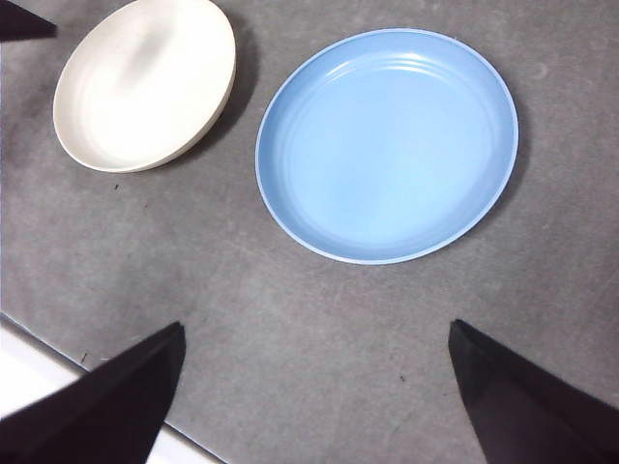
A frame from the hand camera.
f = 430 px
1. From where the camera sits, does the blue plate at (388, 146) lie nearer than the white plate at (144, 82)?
yes
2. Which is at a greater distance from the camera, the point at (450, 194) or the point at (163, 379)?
The point at (450, 194) is more distant.
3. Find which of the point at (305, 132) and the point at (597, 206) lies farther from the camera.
The point at (305, 132) is farther.
